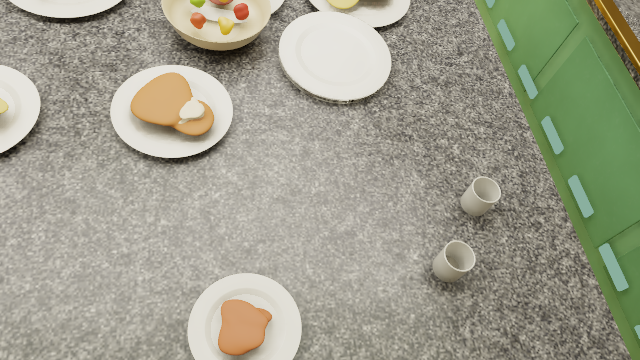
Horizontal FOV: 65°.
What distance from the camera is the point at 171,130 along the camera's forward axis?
4.955ft

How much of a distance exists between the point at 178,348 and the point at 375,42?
121.5cm

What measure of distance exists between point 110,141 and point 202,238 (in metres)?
0.412

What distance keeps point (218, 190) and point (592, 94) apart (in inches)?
76.98

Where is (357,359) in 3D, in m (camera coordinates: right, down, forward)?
(0.094, 0.452, 1.267)

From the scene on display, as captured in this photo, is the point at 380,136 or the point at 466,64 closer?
the point at 380,136

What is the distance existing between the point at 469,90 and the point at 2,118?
4.959 ft

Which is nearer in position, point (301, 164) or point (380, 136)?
point (301, 164)

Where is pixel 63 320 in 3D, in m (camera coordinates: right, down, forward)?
(-0.609, 0.333, 1.194)

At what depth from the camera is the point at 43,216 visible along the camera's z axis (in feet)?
4.317

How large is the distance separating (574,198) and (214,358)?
212.3cm

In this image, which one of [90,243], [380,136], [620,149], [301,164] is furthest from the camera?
[620,149]

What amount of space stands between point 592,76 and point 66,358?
8.120 feet

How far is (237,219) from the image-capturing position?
55.44 inches

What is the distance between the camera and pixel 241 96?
163.7 cm

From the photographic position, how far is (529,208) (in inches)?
63.23

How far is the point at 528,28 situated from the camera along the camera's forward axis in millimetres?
2904

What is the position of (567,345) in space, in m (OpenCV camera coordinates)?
(0.682, 0.456, 1.386)

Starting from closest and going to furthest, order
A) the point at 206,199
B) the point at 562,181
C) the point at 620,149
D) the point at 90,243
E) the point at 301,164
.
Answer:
the point at 90,243 < the point at 206,199 < the point at 301,164 < the point at 620,149 < the point at 562,181

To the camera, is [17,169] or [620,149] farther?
[620,149]

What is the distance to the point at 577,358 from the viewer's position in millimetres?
1371

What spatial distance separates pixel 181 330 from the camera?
1229 mm

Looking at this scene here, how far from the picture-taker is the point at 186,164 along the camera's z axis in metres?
1.471
